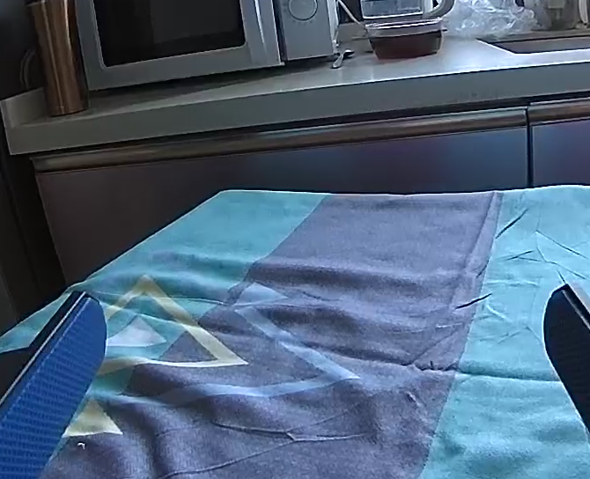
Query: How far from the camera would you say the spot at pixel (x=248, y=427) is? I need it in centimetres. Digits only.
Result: 25.7
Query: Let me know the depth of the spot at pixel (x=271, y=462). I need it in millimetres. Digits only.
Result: 234
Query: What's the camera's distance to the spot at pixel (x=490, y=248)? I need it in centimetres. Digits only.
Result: 38.1
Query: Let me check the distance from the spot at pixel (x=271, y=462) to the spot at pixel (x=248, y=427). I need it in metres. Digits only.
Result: 0.027
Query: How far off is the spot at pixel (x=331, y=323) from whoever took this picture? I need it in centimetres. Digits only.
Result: 33.1
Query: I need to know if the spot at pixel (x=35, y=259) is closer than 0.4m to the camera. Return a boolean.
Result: false
